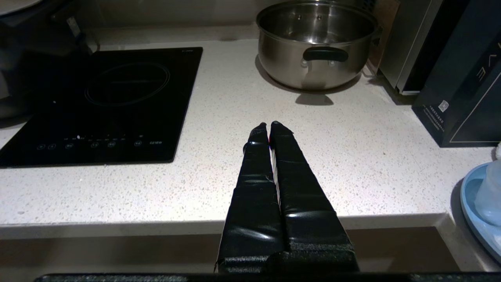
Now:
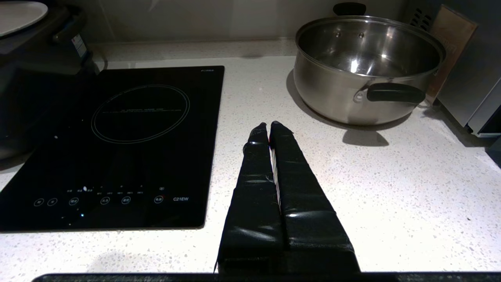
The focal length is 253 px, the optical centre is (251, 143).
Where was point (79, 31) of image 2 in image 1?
[74, 13]
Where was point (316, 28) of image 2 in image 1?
[278, 10]
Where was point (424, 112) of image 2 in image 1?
[369, 81]
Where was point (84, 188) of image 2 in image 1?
[78, 136]
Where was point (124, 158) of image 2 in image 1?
[111, 116]
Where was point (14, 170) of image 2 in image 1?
[17, 127]
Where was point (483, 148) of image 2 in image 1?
[410, 106]
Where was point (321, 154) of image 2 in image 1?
[275, 112]
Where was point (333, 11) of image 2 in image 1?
out of view
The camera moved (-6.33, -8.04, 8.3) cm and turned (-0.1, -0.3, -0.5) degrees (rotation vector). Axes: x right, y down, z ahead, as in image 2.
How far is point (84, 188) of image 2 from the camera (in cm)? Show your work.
In image 1: (78, 136)
Lens distortion: small
With the camera's turn undone = (78, 136) rotated by (0.1, 0.3, 0.5) degrees = (80, 134)
Disparity in y = 134 - 188 = -54 px
Pixels from centre = 134 - 143 = -9 px
Depth = (focal length * move down - pixels from centre * move ahead) / disparity = (253 * (-8.04) - (-9) * 8.3) / (-54) = (-2034.12 - (-74.7)) / (-54) = -1959.42 / (-54) = 36.3 cm
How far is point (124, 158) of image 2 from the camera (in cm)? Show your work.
In image 1: (111, 116)
Lens distortion: small
With the camera's turn undone = (111, 116) rotated by (0.1, 0.3, 0.5) degrees = (113, 114)
Disparity in y = 114 - 158 = -44 px
Pixels from centre = 114 - 143 = -29 px
Depth = (focal length * move down - pixels from centre * move ahead) / disparity = (253 * (-8.04) - (-29) * 8.3) / (-44) = (-2034.12 - (-240.7)) / (-44) = -1793.42 / (-44) = 40.8 cm
